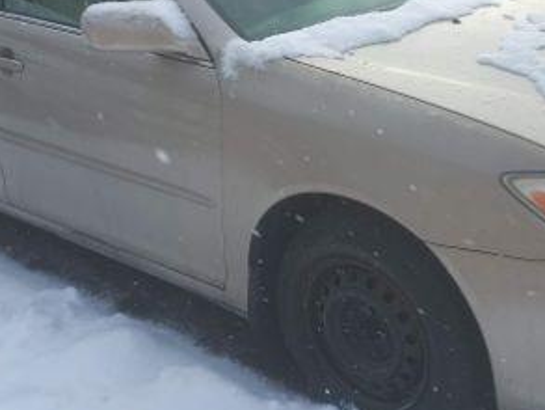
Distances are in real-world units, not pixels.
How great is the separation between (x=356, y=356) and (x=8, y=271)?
1.76m

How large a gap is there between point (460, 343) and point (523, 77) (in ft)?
2.34

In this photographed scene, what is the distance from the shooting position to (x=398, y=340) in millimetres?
2529

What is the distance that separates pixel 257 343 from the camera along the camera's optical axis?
3.26 metres

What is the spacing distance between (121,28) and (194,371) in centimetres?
109

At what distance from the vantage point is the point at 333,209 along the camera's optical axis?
2560 mm

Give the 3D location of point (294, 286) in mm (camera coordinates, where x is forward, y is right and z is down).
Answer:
(2710, 65, 231)

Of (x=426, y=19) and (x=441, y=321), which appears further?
(x=426, y=19)

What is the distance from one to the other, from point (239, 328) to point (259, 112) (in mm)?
1028

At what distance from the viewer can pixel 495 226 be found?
7.20ft

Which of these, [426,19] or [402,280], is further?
[426,19]

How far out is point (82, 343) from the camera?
320 centimetres

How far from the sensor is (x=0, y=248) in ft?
13.4

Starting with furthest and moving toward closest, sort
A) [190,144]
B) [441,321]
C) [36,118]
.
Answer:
[36,118] → [190,144] → [441,321]

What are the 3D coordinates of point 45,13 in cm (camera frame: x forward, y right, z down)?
(326, -78, -66)

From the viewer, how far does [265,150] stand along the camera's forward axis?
103 inches

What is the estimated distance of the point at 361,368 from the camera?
2.67 meters

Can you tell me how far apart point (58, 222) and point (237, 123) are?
3.62 ft

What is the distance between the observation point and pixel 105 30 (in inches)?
107

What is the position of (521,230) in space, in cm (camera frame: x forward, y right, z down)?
(216, 58, 6)

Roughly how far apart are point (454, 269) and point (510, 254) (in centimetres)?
16

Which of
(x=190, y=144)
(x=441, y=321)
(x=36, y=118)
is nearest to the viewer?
(x=441, y=321)
